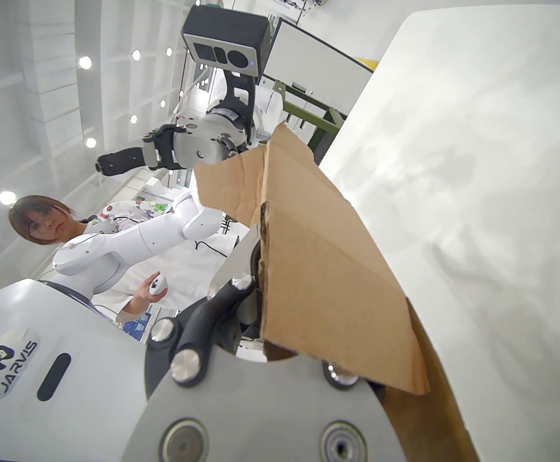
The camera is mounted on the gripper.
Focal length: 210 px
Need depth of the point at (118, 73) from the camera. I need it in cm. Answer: In this image, the depth of the point at (118, 73) is roughly 392.5 cm.
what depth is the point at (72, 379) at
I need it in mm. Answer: From the lens, the point at (72, 379) is about 281 mm away.
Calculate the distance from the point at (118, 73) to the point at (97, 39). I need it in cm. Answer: The vector from the point at (118, 73) to the point at (97, 39) has a length of 69.2 cm.
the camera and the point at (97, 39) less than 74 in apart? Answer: no
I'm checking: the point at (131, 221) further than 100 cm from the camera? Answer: no
